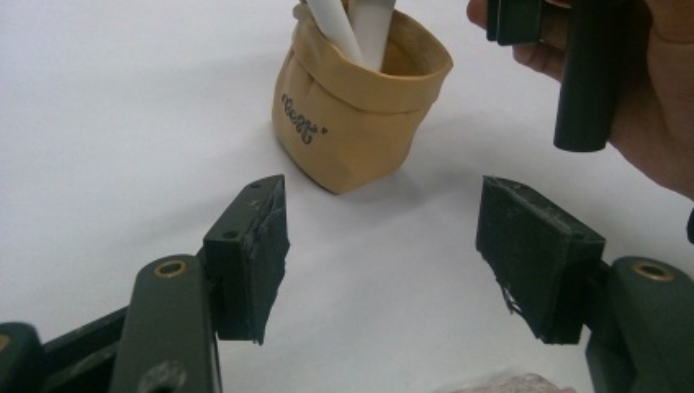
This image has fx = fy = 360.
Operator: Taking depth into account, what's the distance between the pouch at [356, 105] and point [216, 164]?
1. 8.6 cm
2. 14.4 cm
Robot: 1
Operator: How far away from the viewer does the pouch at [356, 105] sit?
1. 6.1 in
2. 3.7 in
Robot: 1
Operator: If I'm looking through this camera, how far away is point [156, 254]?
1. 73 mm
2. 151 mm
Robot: 2
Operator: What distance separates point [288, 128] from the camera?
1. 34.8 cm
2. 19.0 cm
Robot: 2
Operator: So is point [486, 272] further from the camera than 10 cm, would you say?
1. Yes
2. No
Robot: 1
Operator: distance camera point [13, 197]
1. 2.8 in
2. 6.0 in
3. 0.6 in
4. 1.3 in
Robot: 2
